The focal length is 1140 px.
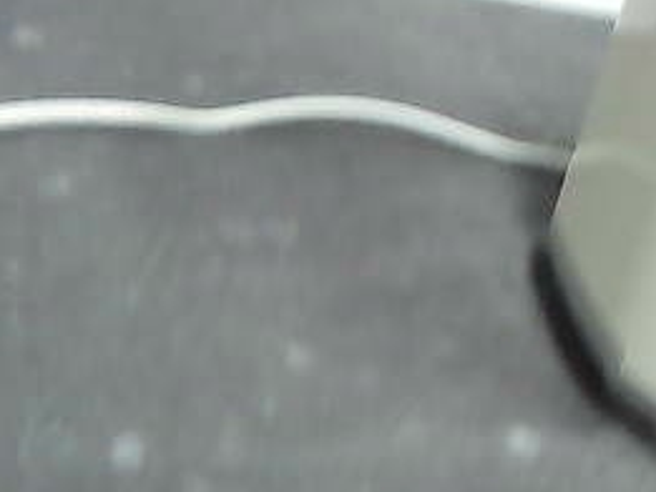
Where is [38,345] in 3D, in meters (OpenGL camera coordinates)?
(-0.088, -0.031, -0.360)

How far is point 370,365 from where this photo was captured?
38.2cm

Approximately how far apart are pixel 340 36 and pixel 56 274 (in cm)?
30.2

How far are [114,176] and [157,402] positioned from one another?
0.14m

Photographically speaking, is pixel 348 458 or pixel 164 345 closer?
pixel 348 458

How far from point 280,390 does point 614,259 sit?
0.392 ft

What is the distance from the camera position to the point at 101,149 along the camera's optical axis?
47.9cm

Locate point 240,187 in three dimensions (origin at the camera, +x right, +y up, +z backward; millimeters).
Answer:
(-36, 24, -474)

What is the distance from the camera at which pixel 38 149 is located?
1.535 ft

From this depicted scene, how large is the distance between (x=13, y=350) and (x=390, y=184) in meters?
0.20

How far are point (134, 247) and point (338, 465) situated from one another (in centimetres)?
12.8

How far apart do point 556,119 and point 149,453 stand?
358 millimetres

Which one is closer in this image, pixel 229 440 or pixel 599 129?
pixel 229 440

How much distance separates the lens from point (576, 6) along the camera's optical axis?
79.6 centimetres

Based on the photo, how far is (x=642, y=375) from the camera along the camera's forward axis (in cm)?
35.9

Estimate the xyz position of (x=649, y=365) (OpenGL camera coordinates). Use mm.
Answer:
(103, -38, -356)

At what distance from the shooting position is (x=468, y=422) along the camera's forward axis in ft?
1.19

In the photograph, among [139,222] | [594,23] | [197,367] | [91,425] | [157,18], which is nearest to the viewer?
[91,425]

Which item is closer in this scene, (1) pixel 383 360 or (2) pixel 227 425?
(2) pixel 227 425

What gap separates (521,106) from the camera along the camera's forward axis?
0.62m

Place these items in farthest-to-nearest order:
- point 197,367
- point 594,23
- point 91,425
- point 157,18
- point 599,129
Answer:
point 594,23 > point 157,18 > point 599,129 > point 197,367 > point 91,425

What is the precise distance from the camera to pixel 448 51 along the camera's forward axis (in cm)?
66.7

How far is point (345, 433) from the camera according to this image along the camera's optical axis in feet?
1.15
